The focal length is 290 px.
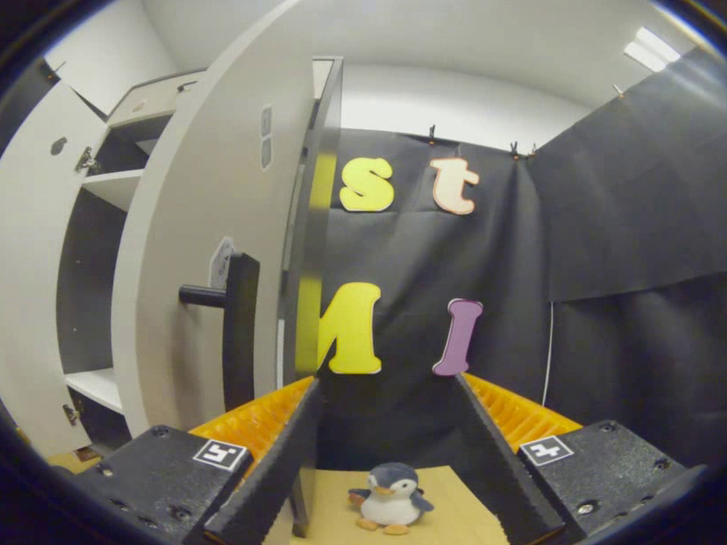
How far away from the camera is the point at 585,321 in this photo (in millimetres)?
655

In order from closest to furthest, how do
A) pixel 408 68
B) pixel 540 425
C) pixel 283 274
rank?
pixel 540 425 → pixel 283 274 → pixel 408 68

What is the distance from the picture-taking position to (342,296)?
846mm

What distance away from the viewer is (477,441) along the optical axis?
94 millimetres

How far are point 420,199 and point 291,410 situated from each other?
895mm

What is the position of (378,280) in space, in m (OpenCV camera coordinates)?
(0.044, 0.026, 0.854)

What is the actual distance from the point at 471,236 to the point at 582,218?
37.5 centimetres

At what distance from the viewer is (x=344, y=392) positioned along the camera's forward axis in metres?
0.815

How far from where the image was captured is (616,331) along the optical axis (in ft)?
1.800

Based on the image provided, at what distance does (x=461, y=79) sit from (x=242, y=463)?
74.44 inches

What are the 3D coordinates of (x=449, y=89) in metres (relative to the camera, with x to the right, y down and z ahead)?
(0.457, -1.139, 1.210)

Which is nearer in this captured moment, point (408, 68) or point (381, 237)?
point (381, 237)

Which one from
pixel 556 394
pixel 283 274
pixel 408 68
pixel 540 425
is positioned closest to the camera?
pixel 540 425

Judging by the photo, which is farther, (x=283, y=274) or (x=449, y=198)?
(x=449, y=198)

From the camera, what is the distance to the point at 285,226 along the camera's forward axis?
33.0 cm

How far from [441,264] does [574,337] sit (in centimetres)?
51.7

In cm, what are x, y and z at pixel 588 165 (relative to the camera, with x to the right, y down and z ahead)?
(67.9, -37.1, 60.7)

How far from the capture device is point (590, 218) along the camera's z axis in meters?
0.630

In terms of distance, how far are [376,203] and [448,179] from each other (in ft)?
0.897

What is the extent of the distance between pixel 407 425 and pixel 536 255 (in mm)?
778

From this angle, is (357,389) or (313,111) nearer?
(313,111)

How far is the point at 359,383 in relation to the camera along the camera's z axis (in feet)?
2.690

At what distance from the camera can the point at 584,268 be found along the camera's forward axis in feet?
2.164
